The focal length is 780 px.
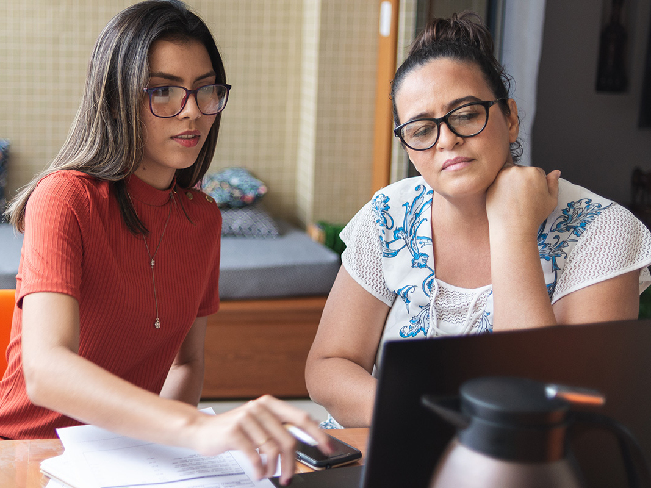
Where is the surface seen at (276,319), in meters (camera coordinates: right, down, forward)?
(-0.21, 0.32, 3.30)

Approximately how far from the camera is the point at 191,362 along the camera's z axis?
5.34 feet

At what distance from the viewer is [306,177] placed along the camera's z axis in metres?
4.19

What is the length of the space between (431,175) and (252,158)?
313cm

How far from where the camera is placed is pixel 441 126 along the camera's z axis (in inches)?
52.7

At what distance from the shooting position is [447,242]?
1525mm

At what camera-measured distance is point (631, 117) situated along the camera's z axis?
3316mm

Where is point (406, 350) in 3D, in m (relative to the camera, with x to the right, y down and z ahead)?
(0.07, 0.09, 0.66)

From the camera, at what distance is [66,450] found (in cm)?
103

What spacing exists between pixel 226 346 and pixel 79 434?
218 cm

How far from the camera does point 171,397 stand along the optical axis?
1554 mm

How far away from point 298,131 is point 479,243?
119 inches

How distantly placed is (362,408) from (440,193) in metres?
0.40

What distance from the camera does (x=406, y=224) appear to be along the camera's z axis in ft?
5.17

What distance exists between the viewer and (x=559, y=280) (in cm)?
142

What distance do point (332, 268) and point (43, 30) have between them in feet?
6.82

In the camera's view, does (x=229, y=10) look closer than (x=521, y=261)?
No

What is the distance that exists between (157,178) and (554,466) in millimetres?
985

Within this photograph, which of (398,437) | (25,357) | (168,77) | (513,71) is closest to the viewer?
(398,437)

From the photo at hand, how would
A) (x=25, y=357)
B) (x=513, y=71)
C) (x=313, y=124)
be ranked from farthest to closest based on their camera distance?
(x=313, y=124) > (x=513, y=71) > (x=25, y=357)

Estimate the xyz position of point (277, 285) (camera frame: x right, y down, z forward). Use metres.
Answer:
(-0.20, 0.18, 3.31)

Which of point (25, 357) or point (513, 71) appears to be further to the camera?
point (513, 71)

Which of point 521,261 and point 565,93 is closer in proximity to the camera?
point 521,261
